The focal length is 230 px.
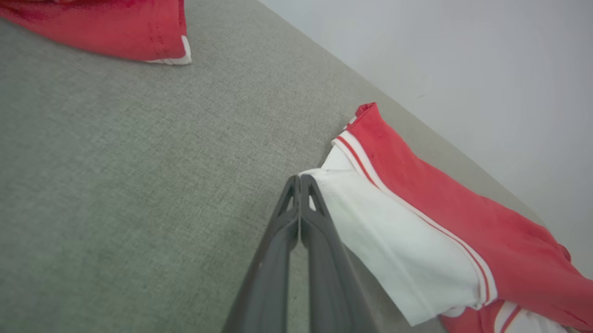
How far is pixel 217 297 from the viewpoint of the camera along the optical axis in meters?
0.111

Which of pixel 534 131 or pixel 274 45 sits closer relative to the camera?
pixel 274 45

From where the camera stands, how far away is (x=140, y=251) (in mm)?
105

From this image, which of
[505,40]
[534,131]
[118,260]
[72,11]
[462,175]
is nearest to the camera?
[118,260]

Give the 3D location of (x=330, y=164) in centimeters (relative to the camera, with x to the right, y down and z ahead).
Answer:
(2.7, -1.0, 17.9)

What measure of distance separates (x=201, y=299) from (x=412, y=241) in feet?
0.404

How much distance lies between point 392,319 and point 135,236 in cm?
16.4

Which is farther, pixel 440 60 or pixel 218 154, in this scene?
pixel 440 60

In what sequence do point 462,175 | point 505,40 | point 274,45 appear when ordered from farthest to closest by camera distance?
point 505,40, point 462,175, point 274,45

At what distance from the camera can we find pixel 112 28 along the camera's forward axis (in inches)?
5.18

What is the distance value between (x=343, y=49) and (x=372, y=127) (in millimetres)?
400

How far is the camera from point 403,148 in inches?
8.93

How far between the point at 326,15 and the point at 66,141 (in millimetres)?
529

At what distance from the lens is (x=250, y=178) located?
0.147m

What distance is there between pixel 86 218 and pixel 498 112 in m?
0.753

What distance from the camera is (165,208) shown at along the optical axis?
117 mm

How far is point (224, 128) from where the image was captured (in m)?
0.157

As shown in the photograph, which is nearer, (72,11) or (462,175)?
(72,11)

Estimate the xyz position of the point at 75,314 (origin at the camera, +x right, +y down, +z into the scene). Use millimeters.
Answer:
(-91, 57, 86)

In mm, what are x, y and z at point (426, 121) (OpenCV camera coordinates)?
(342, -146, 589)

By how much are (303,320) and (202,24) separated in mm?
262

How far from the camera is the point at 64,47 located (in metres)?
0.132

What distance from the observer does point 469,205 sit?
25.7cm
